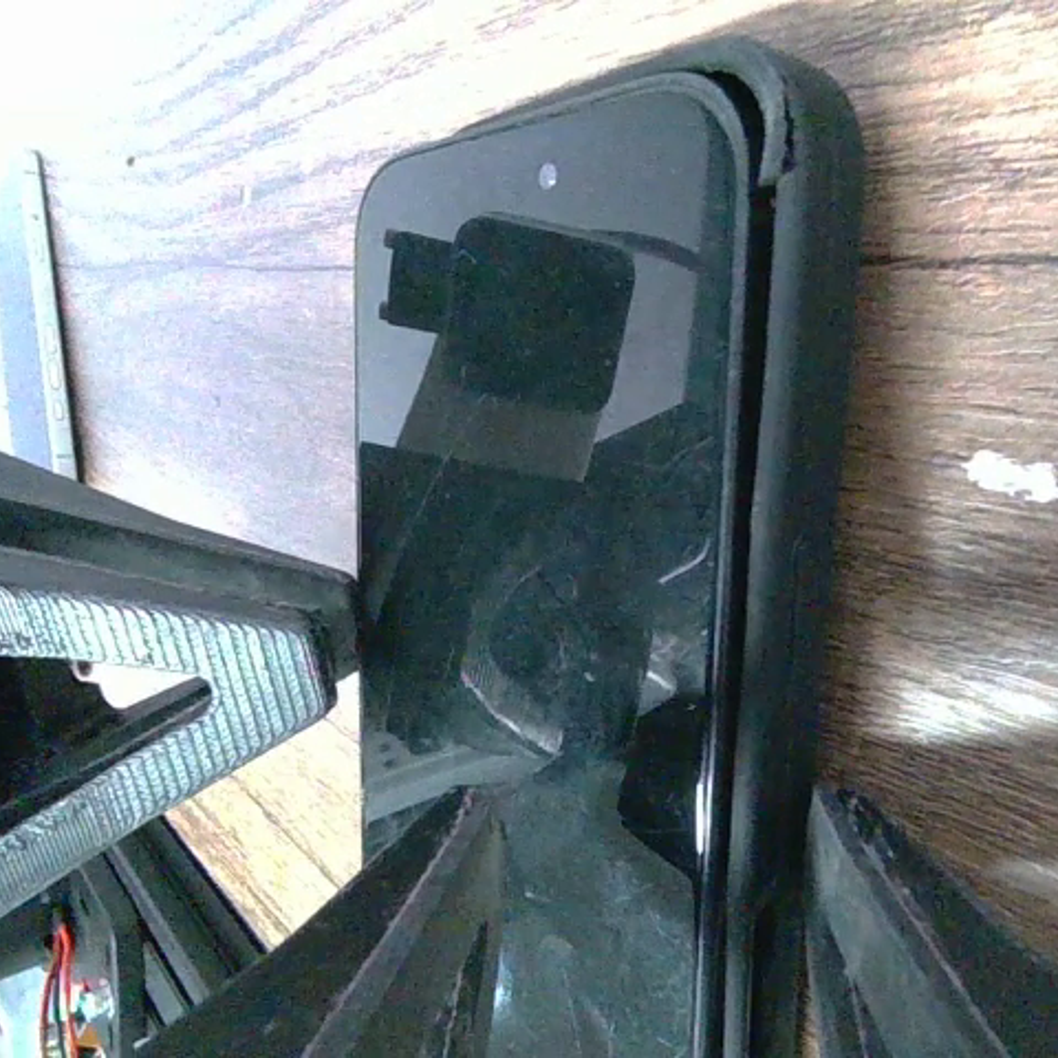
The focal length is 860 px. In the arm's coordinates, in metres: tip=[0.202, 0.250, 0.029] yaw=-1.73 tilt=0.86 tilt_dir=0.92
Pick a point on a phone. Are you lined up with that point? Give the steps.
Phone: pixel (607, 276)
Spot straight below the gripper: (668, 833)
Error right in the image ≈ -0.008 m
Error up in the image ≈ 0.064 m
Image right, in the arm's axes = (cos(yaw), sin(yaw)) = (cos(-1.73), sin(-1.73)) = (-0.159, -0.987)
Image up, in the arm's axes = (-sin(yaw), cos(yaw)) = (0.987, -0.159)
Move = error right × image right + error up × image up = -0.008 × (-0.159, -0.987) + 0.064 × (0.987, -0.159) = (0.064, -0.002) m
Target = tip + move = (0.202, 0.250) + (0.064, -0.002) = (0.266, 0.248) m
Length of the move = √(0.064² + (-0.002)²) = 0.064 m
Lined up (within 0.02 m)? 0.064 ≥ 0.02, so no
